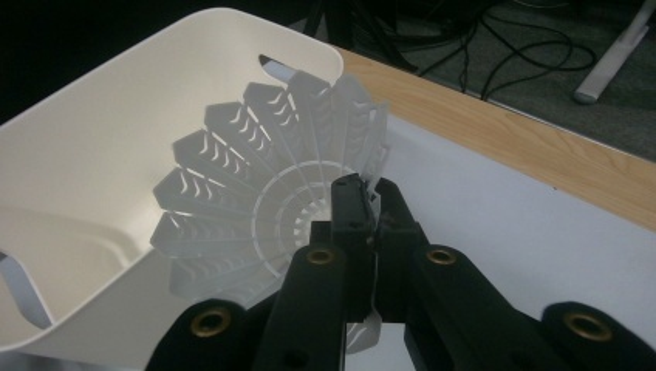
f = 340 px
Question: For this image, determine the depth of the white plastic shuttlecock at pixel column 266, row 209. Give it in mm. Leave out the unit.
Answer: 162

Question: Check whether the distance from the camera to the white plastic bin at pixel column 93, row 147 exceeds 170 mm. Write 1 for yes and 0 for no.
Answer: 1

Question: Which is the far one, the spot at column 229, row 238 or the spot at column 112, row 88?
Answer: spot at column 112, row 88

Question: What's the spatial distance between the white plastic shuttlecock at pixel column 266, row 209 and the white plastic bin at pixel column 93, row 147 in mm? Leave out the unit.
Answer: 226

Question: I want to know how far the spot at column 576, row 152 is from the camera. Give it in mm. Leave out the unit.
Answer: 357

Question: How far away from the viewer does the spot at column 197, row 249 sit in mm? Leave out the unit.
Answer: 143

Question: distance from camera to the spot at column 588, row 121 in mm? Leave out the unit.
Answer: 1120

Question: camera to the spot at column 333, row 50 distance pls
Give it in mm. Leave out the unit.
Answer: 240

